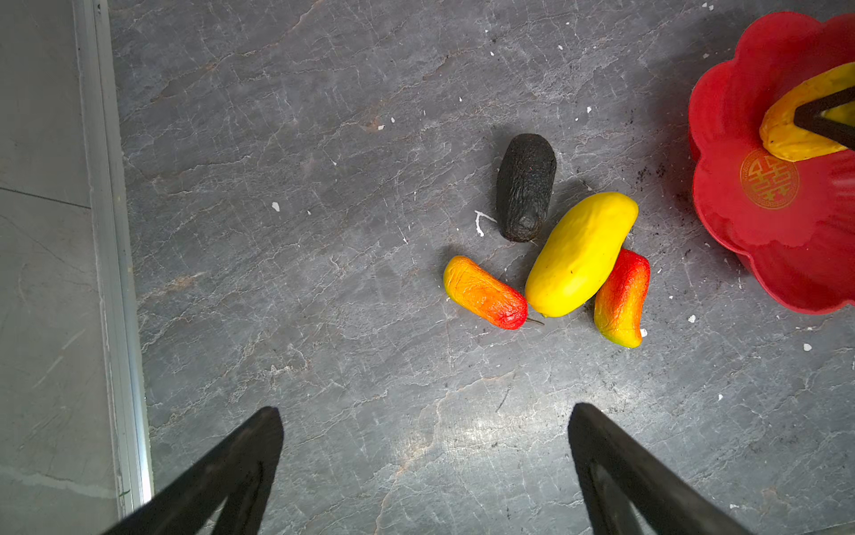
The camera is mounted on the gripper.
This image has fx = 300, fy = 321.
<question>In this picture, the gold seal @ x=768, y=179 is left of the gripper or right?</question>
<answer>Right.</answer>
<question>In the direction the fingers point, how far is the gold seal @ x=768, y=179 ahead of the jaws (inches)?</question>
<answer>9.2 in.</answer>
